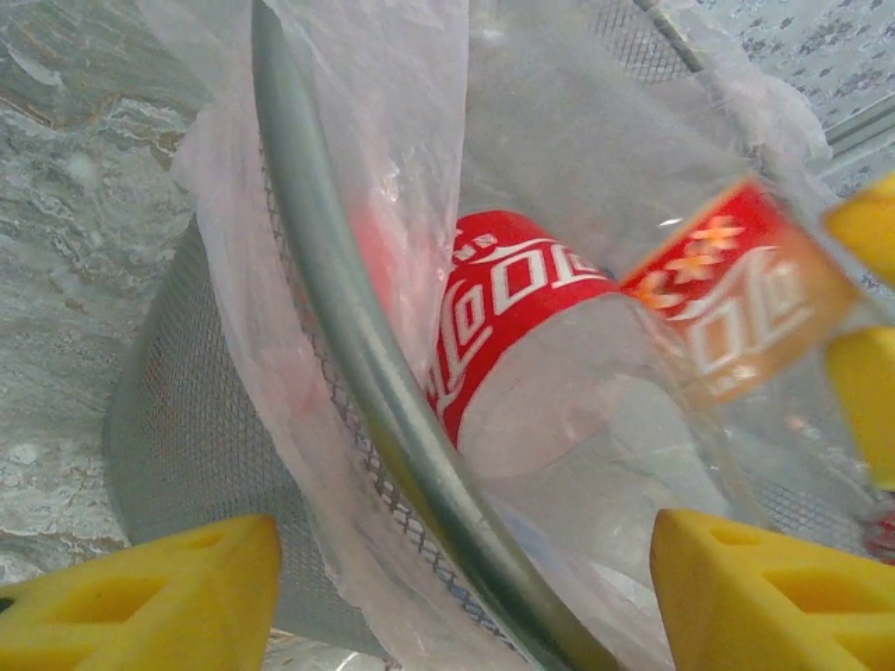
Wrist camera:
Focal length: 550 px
Shift the hand to face the bottle @ (x=722, y=243): how much over and up or down, in centimetres?
Shift it 6.8 cm to the right and 3.2 cm up.

What's the forward offset of the bottle @ (x=722, y=243) from the fingertips along the tool axis, in centimetres?
7.1 cm or so.

